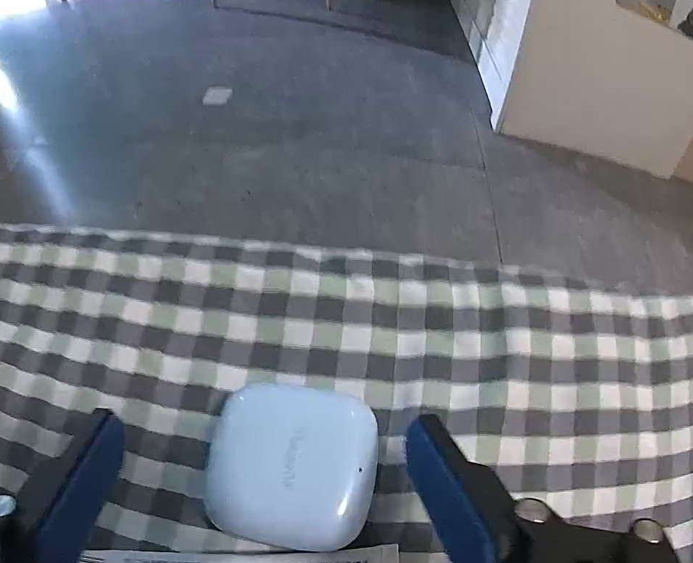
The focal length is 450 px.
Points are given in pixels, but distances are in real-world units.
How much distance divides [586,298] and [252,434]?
135 millimetres

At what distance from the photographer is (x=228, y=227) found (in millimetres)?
846

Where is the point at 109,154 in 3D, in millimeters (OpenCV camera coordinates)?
(-571, -322, 964)

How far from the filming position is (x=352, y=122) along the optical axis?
3.471 ft

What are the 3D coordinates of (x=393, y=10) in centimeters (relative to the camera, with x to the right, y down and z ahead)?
(22.5, -104.0, 151.5)

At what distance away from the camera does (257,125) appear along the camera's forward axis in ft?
3.390

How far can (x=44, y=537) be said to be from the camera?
55mm

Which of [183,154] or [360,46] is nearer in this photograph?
[183,154]

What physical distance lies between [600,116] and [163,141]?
1113mm

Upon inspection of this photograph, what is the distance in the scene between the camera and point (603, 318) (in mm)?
158

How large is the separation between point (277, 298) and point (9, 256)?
0.127 meters

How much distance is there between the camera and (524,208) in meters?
0.940

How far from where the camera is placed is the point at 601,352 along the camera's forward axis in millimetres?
152

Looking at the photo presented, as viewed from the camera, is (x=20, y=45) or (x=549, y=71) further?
(x=20, y=45)

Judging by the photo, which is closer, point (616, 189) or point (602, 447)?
point (602, 447)

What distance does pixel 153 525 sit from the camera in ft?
0.385

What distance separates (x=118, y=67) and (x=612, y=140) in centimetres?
150.6

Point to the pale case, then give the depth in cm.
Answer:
(292, 466), 11.5 cm
